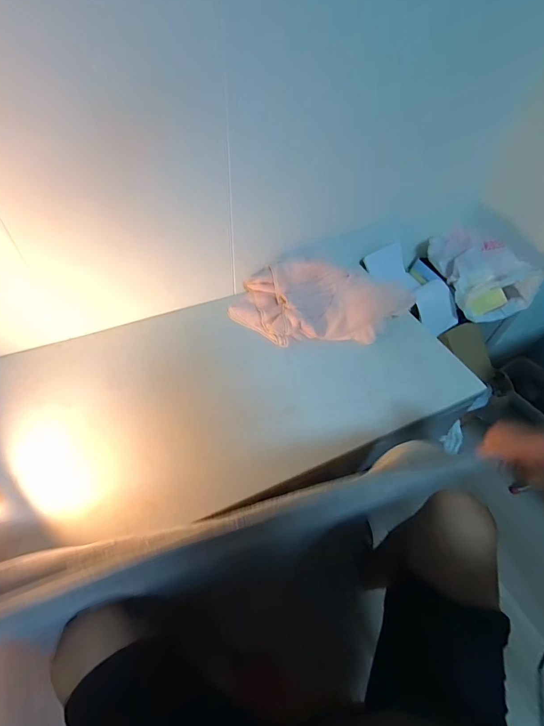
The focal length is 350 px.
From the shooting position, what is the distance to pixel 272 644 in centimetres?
59.6

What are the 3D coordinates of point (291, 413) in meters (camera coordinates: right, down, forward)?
(0.039, 0.108, 0.722)

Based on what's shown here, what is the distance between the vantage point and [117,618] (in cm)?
51.7

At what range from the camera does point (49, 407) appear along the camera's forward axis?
26.43 inches

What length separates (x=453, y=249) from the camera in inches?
37.87

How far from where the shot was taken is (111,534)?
52.8 cm

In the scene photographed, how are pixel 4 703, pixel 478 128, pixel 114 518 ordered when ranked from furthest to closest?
pixel 478 128
pixel 4 703
pixel 114 518

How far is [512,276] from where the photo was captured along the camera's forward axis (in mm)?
905

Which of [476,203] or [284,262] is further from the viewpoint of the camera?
[476,203]

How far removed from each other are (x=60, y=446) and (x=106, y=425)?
8.3 cm

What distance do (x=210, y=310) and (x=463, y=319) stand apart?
2.317 feet

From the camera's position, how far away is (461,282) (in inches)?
37.23

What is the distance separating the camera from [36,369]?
2.322 ft

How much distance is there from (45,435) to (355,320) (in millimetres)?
666

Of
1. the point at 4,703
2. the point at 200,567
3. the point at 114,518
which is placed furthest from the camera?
the point at 4,703

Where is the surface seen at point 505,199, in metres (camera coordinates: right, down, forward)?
(0.619, -0.432, 0.933)

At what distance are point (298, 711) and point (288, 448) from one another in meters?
0.415

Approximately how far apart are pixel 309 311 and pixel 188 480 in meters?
0.439

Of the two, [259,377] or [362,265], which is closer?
[259,377]

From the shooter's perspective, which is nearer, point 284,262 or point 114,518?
point 114,518

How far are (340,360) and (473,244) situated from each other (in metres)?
0.533

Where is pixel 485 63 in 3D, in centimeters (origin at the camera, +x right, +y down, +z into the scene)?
(50.1, -70.4, 83.1)

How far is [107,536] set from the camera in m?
0.523
